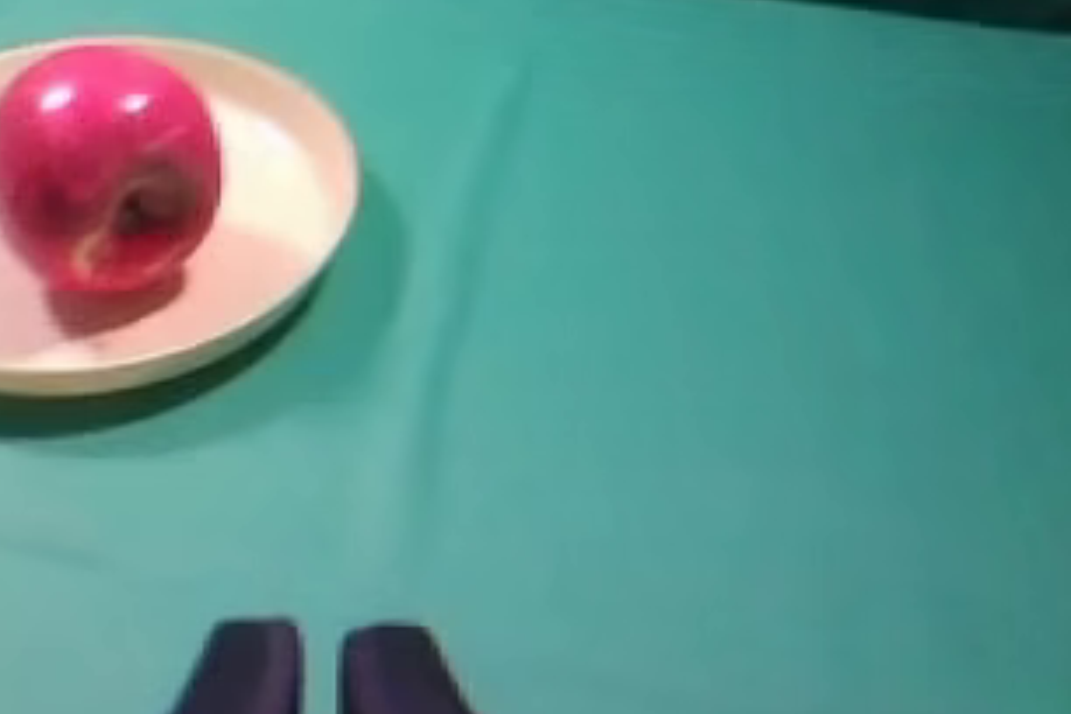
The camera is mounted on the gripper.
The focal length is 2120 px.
[request] Grasp planning: width of the apple at pixel <103, 162>?
[1] 22.6 cm
[2] 12.4 cm
[3] 6.8 cm
[reply] 3
[request] Compute the norm of the vector from the apple at pixel <103, 162> to the plate at pixel <281, 232>.
[1] 4.8 cm
[2] 10.6 cm
[reply] 2
[request] Tell me how far into the scene the plate at pixel <281, 232> sits, measured from the camera.
[1] 125.5 cm
[2] 65.9 cm
[reply] 2
